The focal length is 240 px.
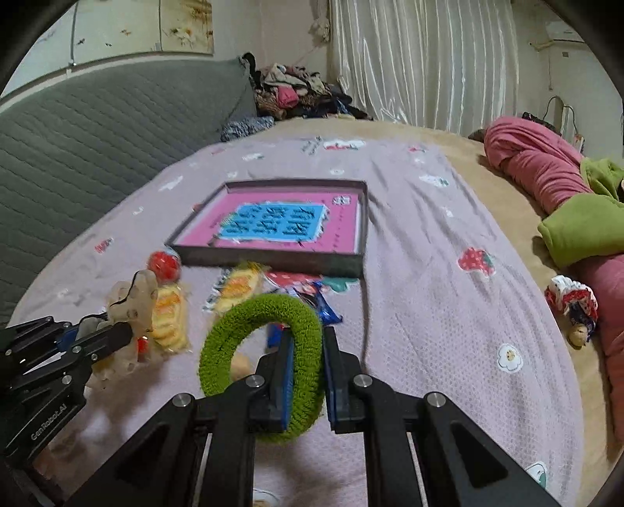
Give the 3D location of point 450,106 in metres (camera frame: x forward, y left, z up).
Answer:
(1.743, -1.484, 1.751)

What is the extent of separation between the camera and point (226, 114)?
1.131 metres

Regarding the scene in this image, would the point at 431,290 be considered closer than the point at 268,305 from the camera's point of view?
No

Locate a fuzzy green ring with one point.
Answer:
(307,364)

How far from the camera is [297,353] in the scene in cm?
10.0

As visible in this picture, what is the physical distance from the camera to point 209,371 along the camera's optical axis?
0.376ft

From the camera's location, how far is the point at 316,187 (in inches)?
17.90

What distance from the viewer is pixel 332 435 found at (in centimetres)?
15.1

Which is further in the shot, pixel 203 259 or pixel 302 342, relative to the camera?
pixel 203 259

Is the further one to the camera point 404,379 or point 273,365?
point 404,379

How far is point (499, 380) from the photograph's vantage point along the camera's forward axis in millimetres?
151

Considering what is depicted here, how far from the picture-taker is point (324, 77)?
1900 millimetres

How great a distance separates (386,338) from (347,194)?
0.316 meters

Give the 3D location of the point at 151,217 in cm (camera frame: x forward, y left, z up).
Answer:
(45.4, 36.3, 12.7)

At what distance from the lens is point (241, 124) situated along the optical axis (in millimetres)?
1145

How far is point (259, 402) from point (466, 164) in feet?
2.961

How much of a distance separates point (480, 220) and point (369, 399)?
442mm

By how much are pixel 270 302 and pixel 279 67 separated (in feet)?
7.299
